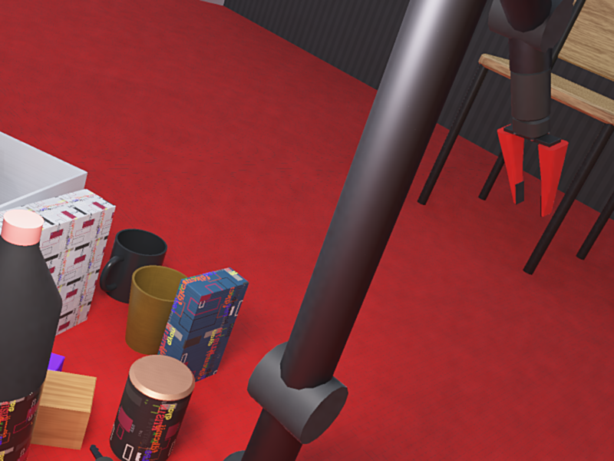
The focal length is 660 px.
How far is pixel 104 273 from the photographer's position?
95.8 centimetres

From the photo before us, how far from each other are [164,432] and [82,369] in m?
0.190

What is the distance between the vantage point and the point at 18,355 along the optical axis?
1.780ft

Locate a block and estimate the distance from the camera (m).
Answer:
[64, 409], 0.708 m

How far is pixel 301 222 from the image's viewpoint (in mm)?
1527

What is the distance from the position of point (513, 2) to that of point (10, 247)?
0.555m

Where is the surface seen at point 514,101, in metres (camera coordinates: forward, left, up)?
(0.912, -0.289, 0.180)

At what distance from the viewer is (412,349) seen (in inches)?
46.80

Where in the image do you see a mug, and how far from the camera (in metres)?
(130, 260), 0.981 metres

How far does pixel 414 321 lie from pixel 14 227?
909 millimetres

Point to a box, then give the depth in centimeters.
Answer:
[203,320], 83.9 centimeters

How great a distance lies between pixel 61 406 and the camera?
0.708 metres

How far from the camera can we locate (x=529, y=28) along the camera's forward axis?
81.7 centimetres

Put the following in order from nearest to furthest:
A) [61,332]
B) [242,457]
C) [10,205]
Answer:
[242,457]
[10,205]
[61,332]

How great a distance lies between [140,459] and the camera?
73.4 centimetres

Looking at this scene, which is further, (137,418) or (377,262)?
(137,418)

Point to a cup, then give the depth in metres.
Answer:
[150,308], 0.878 metres

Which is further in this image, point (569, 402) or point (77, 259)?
point (569, 402)

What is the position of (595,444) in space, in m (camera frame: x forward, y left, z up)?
(1.122, -0.495, -0.366)

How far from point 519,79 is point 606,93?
6.560ft

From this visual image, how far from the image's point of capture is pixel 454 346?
1.257 meters
